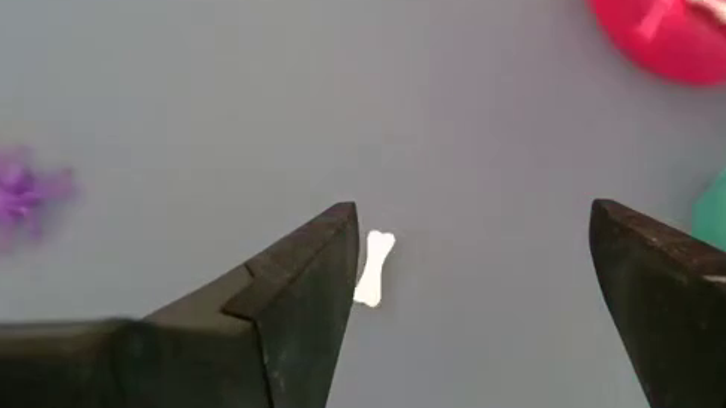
From the camera's angle, does the purple spider located at column 17, row 197 head right if it's pushed away from the white bone located at column 373, row 268?
No
Which of right or left would make the claim 'the purple spider located at column 17, row 197 isn't on the gripper's ___' the truth, judging by the camera view?
Right
